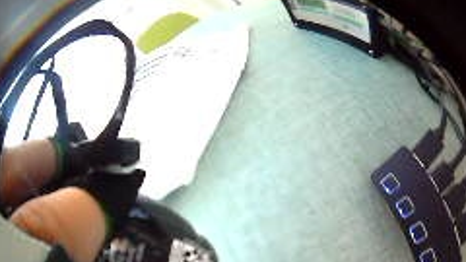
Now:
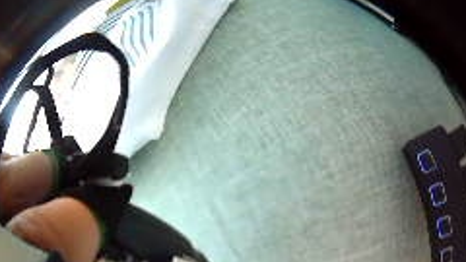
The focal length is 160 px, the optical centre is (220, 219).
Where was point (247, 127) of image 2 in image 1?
[254, 177]
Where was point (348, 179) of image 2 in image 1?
[327, 213]
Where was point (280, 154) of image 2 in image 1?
[276, 198]
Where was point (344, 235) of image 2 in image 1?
[330, 258]
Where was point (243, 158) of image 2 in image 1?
[250, 201]
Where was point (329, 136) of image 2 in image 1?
[310, 181]
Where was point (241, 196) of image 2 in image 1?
[247, 231]
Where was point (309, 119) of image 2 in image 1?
[296, 170]
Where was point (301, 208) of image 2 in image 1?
[293, 238]
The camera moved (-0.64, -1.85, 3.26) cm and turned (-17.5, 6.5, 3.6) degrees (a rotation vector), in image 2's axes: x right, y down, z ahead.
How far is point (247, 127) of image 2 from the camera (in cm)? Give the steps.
In image 1: (254, 177)
Lens distortion: too large to triangulate
Depth ≈ 8.9 cm
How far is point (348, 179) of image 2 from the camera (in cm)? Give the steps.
In image 1: (327, 213)
Lens distortion: too large to triangulate
Depth ≈ 6.9 cm
